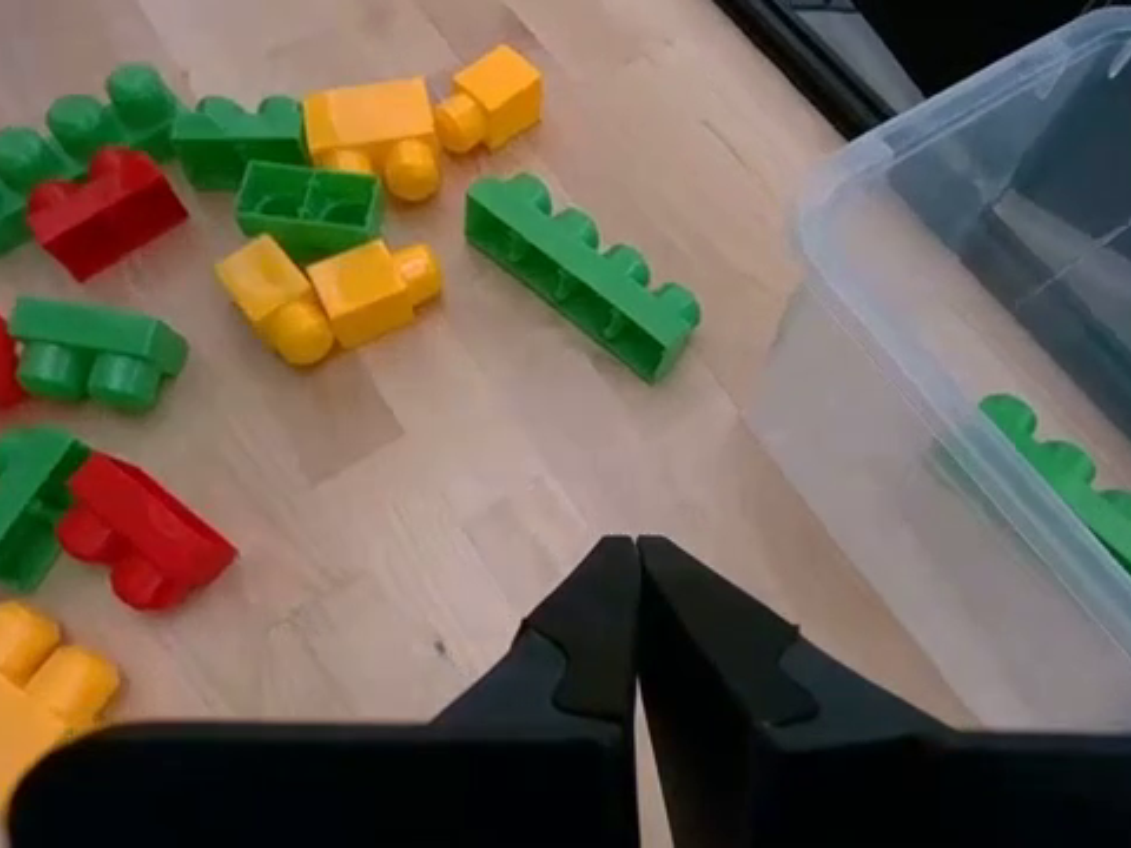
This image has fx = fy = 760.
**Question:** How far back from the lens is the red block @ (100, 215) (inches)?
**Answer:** Looks like 14.0 in.

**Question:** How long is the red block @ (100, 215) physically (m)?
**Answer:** Around 0.064 m, longest side.

